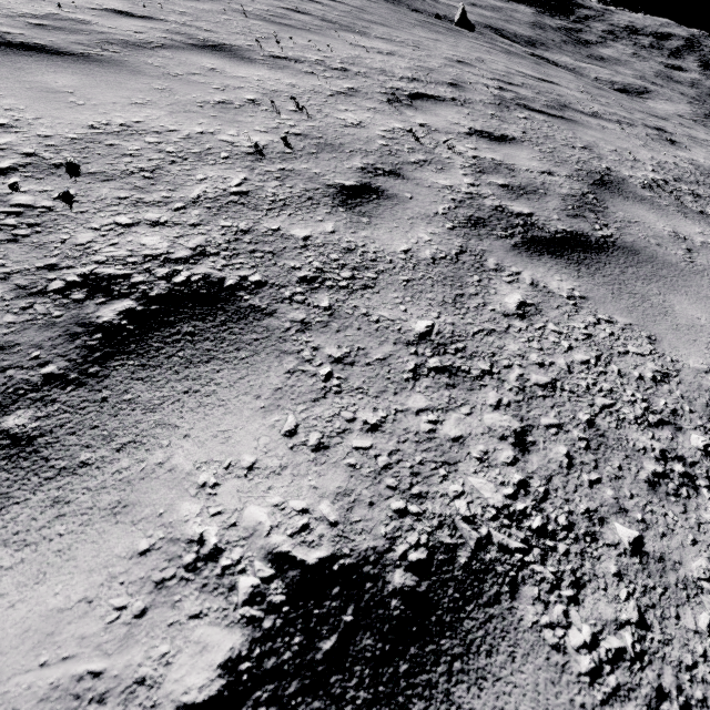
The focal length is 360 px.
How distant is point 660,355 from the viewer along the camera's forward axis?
1638 mm

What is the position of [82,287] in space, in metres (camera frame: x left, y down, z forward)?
(0.90, -0.22, 1.18)

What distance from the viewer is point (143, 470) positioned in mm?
844

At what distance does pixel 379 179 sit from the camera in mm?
2248

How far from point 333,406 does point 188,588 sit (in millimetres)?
550

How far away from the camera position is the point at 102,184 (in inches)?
63.1

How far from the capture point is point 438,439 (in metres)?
1.08

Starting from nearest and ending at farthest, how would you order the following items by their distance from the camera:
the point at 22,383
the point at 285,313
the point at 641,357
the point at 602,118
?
the point at 22,383, the point at 285,313, the point at 641,357, the point at 602,118

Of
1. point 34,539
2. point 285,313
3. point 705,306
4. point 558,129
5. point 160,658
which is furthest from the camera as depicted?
point 558,129

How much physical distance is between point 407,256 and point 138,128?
1.76 meters

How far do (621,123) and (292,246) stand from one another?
7.94 meters

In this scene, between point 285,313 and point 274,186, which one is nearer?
point 285,313

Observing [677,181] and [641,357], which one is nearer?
[641,357]

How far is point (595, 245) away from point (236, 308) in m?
2.32

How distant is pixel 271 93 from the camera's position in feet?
9.75

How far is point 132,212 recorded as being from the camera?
1506mm

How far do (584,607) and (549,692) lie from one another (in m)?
0.21

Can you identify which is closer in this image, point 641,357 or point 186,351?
point 186,351

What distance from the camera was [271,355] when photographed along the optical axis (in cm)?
115

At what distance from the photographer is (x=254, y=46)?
401 centimetres

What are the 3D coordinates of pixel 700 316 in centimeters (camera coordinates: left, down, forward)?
(-193, -21, 198)

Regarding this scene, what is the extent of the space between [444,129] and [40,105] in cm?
299

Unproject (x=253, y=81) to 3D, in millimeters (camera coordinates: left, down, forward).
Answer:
(889, -2394, 3107)
